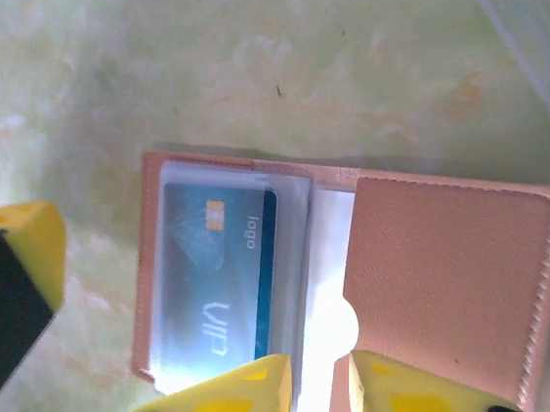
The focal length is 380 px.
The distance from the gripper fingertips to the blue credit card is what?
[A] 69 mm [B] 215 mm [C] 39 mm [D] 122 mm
[A]

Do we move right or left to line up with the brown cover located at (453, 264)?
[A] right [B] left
[A]

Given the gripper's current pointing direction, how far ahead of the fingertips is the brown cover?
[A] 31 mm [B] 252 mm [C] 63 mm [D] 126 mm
[A]

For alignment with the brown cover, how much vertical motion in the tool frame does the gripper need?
up: 11 mm

